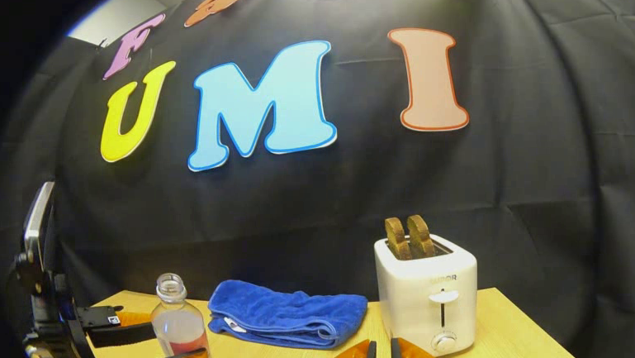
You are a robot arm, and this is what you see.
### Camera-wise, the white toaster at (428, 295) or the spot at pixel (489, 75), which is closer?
the white toaster at (428, 295)

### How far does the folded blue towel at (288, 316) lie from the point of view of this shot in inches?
16.8 in

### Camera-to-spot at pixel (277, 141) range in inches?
21.4 in

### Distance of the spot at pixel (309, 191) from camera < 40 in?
yep

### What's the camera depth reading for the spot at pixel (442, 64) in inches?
20.3 in

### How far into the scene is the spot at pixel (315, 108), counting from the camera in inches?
21.1 in

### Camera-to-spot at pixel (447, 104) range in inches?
20.0 in

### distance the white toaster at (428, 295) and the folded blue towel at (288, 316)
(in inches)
11.2 in

